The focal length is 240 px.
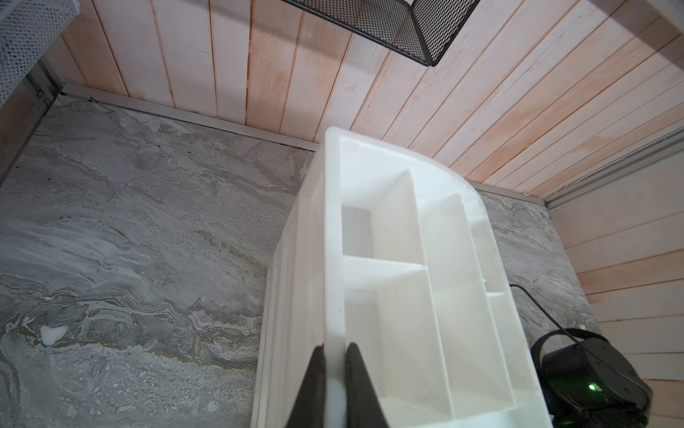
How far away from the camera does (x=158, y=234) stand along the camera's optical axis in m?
0.32

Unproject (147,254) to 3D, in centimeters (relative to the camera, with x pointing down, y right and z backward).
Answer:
(4.2, -23.8, -30.3)

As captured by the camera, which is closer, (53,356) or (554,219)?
(53,356)

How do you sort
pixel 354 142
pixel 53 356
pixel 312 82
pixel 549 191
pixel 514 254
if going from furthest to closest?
pixel 549 191 → pixel 514 254 → pixel 312 82 → pixel 53 356 → pixel 354 142

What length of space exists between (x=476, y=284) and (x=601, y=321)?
2.432ft

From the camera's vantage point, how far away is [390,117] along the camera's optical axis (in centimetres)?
46.7

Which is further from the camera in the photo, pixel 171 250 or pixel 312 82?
pixel 312 82

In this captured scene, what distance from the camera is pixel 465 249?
19.6 centimetres

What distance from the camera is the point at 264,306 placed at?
32.3 cm

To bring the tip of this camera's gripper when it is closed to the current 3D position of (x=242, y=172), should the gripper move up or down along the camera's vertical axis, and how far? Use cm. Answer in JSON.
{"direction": "up", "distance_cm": 12.2}

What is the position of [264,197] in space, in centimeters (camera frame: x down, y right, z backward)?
(-3.2, -11.7, -39.1)

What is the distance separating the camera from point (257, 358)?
0.30 m

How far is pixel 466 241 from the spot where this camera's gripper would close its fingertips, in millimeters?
150

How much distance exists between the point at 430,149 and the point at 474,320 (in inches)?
17.21

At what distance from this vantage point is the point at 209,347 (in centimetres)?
28.6

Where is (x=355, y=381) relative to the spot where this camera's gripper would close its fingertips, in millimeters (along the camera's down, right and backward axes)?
(-4, 6, 22)

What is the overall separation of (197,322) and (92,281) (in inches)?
4.88

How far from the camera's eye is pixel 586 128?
0.52m

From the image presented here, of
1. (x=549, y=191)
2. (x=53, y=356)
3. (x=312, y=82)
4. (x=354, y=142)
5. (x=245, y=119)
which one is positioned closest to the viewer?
(x=354, y=142)

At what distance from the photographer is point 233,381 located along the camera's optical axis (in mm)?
282

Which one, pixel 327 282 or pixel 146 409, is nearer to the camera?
pixel 327 282

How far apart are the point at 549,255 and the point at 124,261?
2.797 feet

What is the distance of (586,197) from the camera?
0.66 meters

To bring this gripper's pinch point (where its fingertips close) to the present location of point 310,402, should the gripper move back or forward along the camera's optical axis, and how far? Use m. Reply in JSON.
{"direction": "back", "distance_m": 0.029}

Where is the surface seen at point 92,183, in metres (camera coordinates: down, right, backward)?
(-0.044, -0.320, -0.314)

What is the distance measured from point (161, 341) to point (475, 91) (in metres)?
0.59

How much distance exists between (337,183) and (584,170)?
83.5 centimetres
